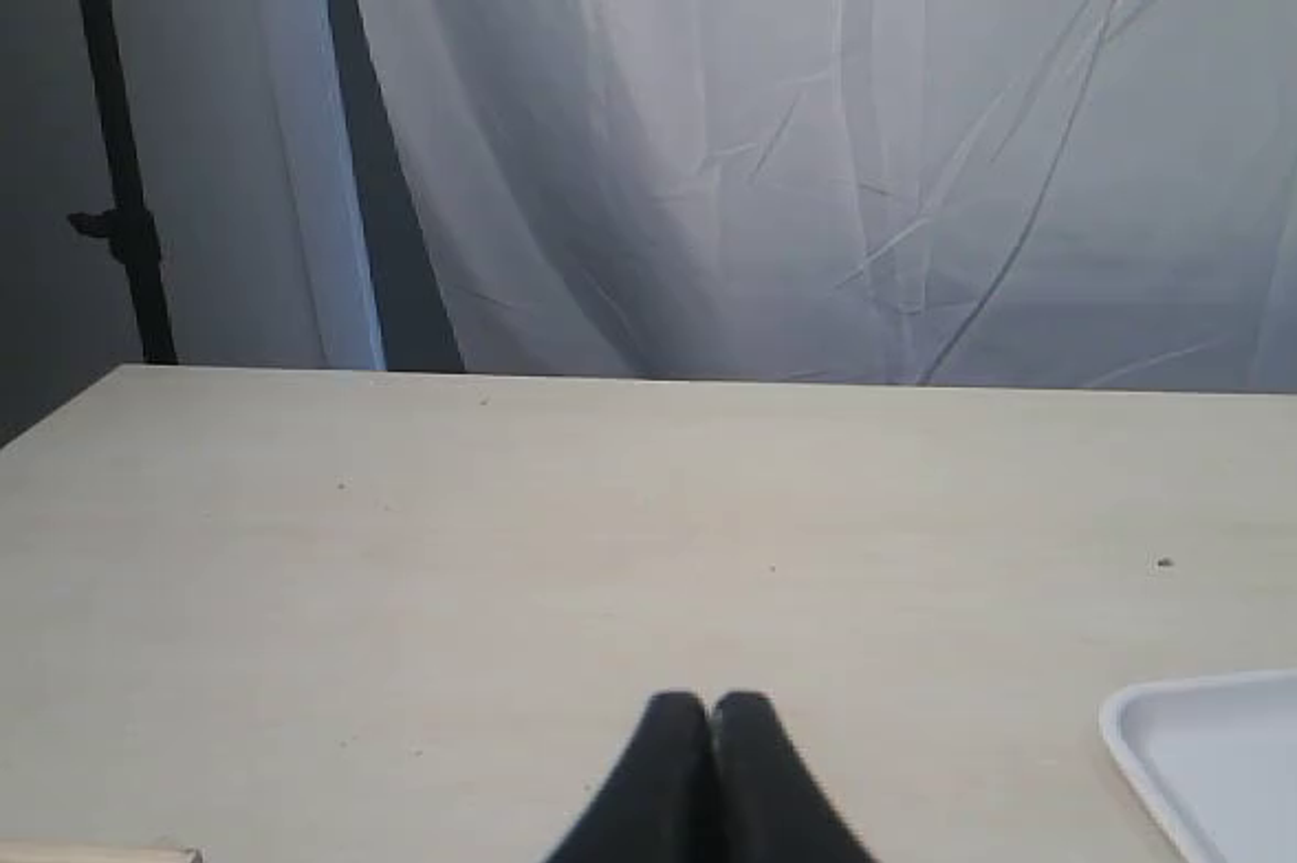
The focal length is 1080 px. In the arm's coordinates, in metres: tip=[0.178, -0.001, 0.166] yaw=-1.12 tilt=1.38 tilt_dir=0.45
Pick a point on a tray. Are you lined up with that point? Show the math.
Tray: at (1267, 804)
Where the gripper would land if lowered straight down: below the image
Gap right in the image ≈ 0.194 m
Gap up in the image ≈ 0.175 m
Image right, in the arm's axes = (cos(yaw), sin(yaw)) = (cos(-1.12), sin(-1.12)) = (0.436, -0.900)
Image up, in the arm's axes = (-sin(yaw), cos(yaw)) = (0.900, 0.436)
Move = gap right × image right + gap up × image up = 0.194 × (0.436, -0.900) + 0.175 × (0.900, 0.436) = (0.242, -0.098) m
Target = tip + move = (0.178, -0.001) + (0.242, -0.098) = (0.420, -0.099) m
Length of the move = √(0.242² + (-0.098)²) = 0.261 m
Lined up (within 0.02 m)? 0.261 ≥ 0.02, so no
